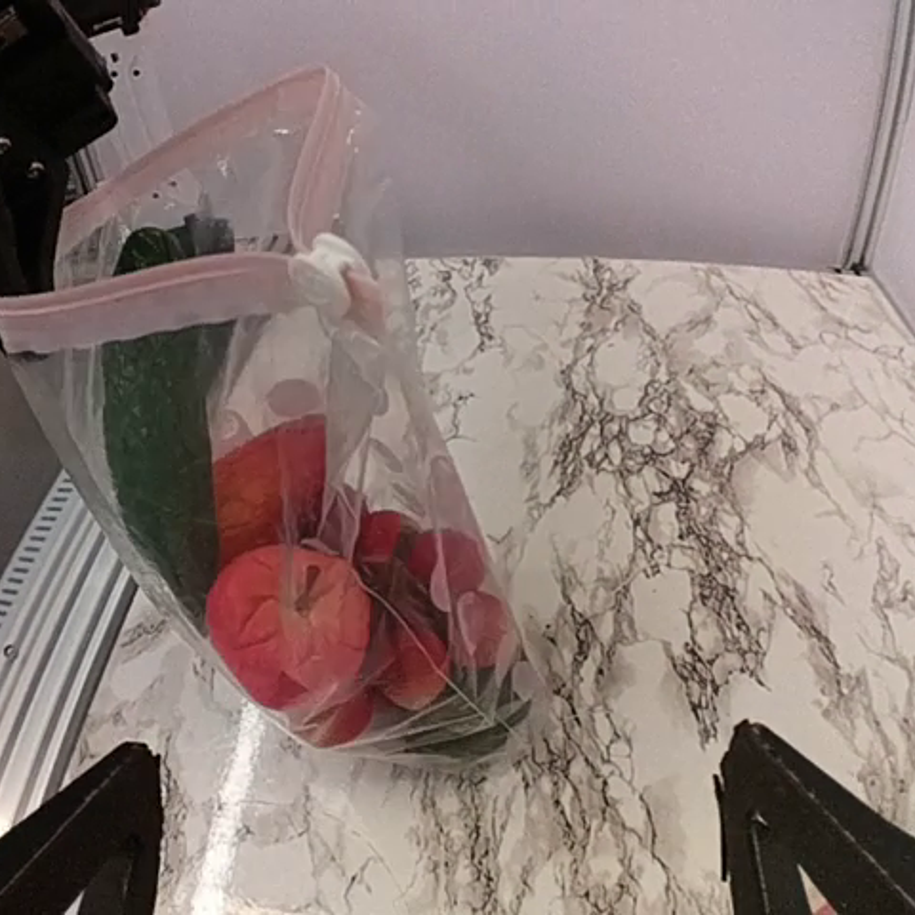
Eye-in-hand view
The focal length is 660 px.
Along the image's vertical axis, the red round fruits at (290, 620) is displaced from the zipper at (151, 290) in this direction: down.
As viewed by the camera, the gripper fingers sit, relative to the red round fruits at (290, 620), on the right.
In the photo, the zipper at (151, 290) appears, relative to the red round fruits at (290, 620), more to the left.
toward the red round fruits at (290, 620), the camera-relative depth direction for the zipper at (151, 290): farther
